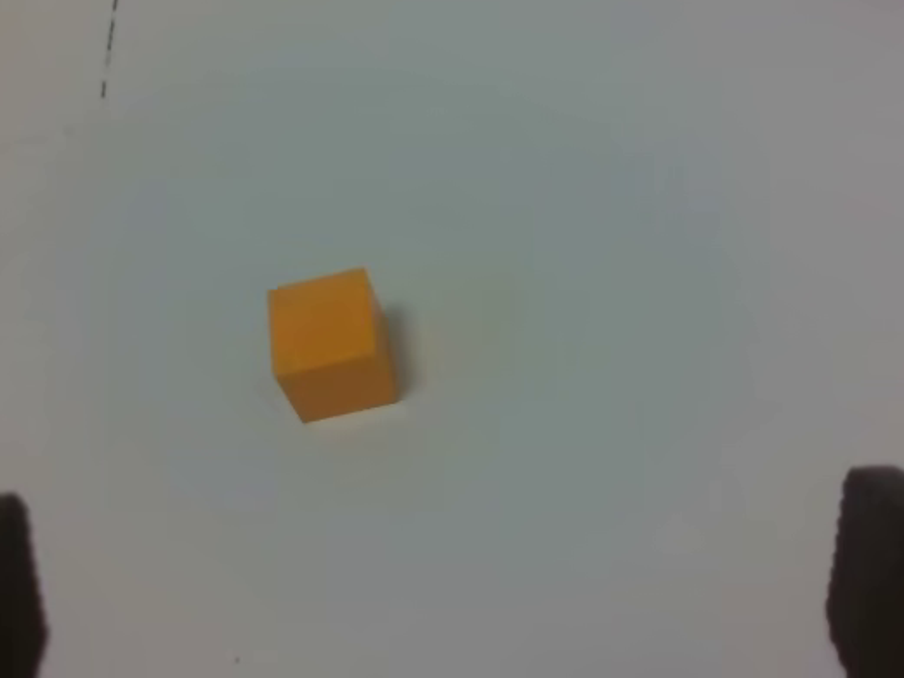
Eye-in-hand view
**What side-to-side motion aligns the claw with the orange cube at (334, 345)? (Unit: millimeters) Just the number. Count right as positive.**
-22

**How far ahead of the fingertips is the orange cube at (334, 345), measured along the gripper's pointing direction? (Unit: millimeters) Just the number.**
242

